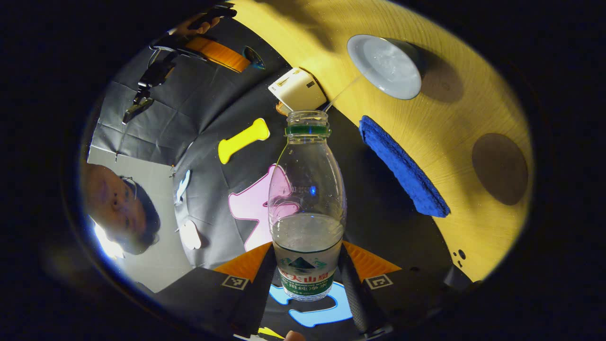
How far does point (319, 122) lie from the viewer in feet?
0.329

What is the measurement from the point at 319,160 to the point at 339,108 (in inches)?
19.33

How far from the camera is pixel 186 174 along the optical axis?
0.797m

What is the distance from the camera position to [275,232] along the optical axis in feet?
0.342

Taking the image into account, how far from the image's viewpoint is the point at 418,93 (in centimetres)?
6.1

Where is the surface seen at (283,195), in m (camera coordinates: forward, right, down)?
(0.100, -0.013, 0.017)

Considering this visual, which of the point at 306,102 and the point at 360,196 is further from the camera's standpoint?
the point at 306,102

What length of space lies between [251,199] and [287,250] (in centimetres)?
44.4

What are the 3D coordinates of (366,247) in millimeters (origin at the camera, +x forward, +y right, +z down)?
(330, 167, 222)

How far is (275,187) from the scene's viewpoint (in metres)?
0.104

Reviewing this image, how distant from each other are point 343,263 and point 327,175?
3.39 inches

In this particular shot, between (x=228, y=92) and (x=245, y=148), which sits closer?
(x=245, y=148)

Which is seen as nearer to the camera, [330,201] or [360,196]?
[330,201]

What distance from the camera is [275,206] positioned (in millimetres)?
103

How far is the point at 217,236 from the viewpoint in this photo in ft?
1.785

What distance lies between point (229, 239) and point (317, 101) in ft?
2.355

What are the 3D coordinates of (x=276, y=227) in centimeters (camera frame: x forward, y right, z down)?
(10.3, -1.9, 4.5)

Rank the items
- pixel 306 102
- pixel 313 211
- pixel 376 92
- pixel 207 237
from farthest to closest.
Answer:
pixel 207 237
pixel 306 102
pixel 376 92
pixel 313 211

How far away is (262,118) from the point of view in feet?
2.089

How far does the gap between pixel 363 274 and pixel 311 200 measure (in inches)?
2.84

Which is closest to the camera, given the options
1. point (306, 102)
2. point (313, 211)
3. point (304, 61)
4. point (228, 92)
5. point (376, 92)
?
point (313, 211)

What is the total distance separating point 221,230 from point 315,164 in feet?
2.078

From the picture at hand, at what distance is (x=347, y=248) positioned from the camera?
11.8 centimetres
